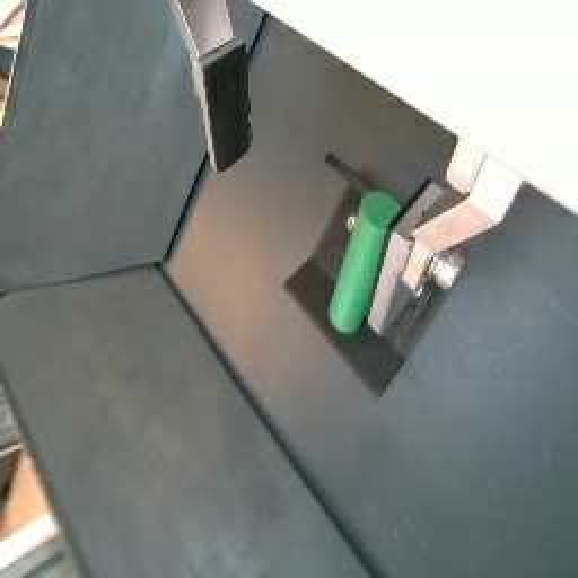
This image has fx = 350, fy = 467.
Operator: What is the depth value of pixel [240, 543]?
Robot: 35.0 cm
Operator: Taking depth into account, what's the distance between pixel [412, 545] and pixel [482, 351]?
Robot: 15.4 cm
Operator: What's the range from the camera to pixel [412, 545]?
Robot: 33.1 cm
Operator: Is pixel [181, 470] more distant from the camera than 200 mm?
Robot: yes
